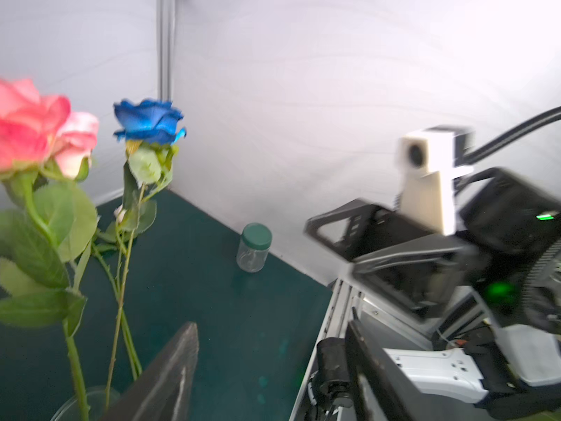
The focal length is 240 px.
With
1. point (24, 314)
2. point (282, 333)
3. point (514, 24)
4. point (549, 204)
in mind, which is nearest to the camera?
point (24, 314)

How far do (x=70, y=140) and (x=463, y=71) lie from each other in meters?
0.606

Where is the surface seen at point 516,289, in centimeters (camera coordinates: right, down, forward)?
(19.4, 6.0, 20.5)

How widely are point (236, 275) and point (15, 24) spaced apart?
0.655 metres

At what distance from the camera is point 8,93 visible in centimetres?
14.9

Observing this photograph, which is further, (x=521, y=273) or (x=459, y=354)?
(x=459, y=354)

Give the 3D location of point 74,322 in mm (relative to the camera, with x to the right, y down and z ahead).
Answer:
(-164, 83, 182)

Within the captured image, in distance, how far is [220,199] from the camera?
837 mm

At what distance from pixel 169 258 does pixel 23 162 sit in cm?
51.7

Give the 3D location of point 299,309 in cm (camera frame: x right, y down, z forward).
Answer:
(4.8, 24.5, 63.6)

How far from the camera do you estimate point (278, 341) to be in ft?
1.822

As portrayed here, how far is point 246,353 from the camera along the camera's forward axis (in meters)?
0.515

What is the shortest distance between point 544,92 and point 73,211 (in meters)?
0.688

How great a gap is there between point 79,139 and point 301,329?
57.1 centimetres

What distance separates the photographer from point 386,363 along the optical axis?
0.074 metres

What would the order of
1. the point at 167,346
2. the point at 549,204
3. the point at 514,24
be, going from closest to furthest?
the point at 167,346
the point at 549,204
the point at 514,24

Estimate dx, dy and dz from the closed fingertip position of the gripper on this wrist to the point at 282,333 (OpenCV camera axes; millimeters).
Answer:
(6, 228, 477)

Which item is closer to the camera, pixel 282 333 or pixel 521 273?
pixel 521 273

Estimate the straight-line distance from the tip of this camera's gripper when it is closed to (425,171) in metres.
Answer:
0.184

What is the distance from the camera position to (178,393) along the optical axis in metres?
0.079

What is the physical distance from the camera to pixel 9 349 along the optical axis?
40.0 cm

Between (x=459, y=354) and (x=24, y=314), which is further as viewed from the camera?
(x=459, y=354)

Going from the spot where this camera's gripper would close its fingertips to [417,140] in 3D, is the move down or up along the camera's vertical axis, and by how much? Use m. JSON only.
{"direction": "up", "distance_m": 0.105}

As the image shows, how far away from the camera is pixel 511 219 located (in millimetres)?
203

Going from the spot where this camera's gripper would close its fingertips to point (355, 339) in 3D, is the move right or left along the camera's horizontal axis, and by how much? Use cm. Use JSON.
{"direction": "right", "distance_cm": 3.1}

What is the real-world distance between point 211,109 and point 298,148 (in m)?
0.305

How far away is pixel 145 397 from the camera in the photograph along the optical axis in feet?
0.195
